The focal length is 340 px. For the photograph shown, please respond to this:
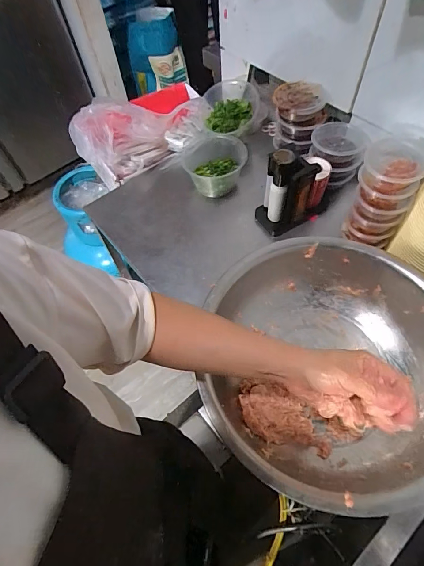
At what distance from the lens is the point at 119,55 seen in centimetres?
171.4

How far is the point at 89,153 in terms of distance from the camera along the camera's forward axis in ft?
2.707

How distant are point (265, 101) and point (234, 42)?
0.172 metres

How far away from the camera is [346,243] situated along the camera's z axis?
553 millimetres

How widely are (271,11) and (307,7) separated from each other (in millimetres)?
125

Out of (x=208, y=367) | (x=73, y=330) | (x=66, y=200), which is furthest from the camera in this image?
(x=66, y=200)

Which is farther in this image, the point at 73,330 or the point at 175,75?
the point at 175,75

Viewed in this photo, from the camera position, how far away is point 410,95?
1.938 ft

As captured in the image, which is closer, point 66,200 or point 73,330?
point 73,330

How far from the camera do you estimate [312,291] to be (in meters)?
0.608

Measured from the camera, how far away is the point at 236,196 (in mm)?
771

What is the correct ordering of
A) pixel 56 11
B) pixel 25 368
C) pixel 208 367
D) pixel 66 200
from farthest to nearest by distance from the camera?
1. pixel 56 11
2. pixel 66 200
3. pixel 208 367
4. pixel 25 368

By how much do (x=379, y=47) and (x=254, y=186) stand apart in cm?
32.7

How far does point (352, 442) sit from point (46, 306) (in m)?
0.464

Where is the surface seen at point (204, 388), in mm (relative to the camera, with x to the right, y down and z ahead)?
(-10, 141, 453)

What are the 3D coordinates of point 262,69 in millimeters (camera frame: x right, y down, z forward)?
(120, -507, 799)

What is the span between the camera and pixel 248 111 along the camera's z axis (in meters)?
0.792

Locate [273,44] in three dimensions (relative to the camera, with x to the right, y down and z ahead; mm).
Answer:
(134, -517, 730)

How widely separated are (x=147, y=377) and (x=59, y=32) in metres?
1.564

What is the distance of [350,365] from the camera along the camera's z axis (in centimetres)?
33.5

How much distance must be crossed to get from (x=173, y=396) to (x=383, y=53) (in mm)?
1175

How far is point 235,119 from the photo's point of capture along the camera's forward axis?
2.581ft
